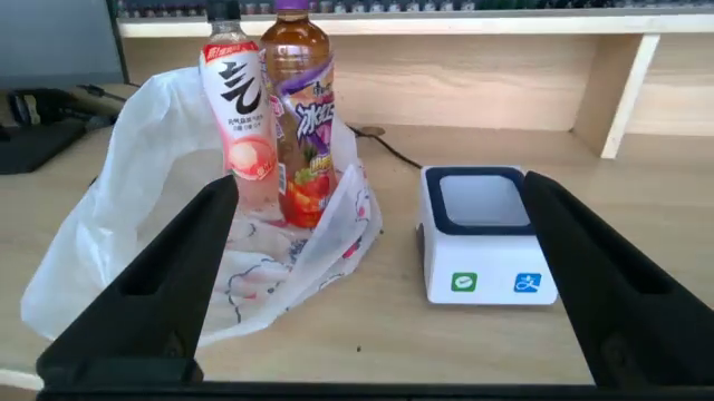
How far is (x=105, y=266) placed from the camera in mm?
298

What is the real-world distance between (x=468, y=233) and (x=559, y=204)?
185 millimetres

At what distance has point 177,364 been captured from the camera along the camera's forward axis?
6.1cm

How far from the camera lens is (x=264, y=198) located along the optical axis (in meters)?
0.43

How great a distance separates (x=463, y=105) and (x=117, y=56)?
540 millimetres

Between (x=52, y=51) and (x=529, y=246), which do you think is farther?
(x=52, y=51)

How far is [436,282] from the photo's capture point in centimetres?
29.4

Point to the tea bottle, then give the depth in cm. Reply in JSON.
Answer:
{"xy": [298, 111], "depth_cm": 32.9}

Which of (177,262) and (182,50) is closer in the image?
(177,262)

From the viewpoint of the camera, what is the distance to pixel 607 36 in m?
0.51

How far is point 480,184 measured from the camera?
34.1cm

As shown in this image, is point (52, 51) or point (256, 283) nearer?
point (256, 283)

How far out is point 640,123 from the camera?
1.880 feet

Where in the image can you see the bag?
[142, 242]

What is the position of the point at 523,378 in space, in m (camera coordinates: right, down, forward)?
(0.113, 0.121, 0.250)

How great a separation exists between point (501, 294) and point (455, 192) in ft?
0.31

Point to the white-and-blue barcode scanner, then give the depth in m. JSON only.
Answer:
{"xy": [485, 251], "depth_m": 0.279}

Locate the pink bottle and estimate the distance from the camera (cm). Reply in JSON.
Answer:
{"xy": [241, 117], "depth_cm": 37.7}

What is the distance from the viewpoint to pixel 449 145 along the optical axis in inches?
22.72

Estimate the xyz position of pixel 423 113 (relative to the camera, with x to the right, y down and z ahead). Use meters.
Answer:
(0.114, -0.151, 0.639)

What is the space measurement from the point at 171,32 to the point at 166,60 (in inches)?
5.91
